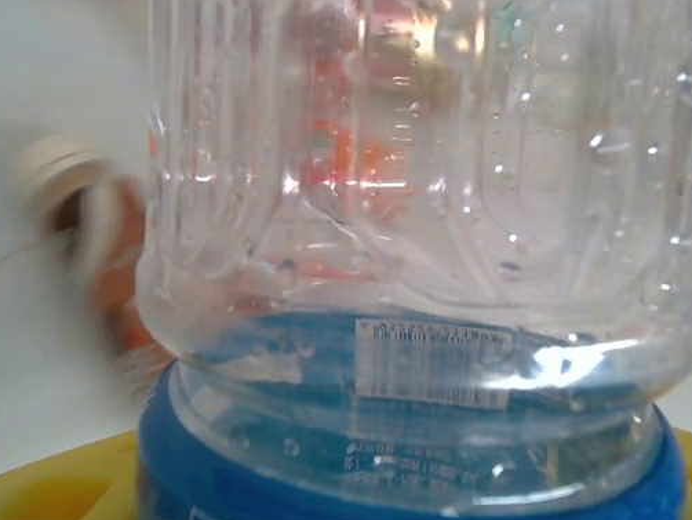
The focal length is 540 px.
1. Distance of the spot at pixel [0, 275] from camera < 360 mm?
Yes
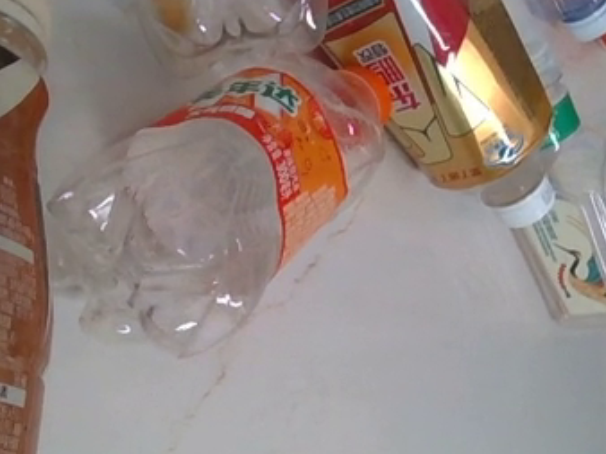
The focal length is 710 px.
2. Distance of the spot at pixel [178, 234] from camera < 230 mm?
Yes
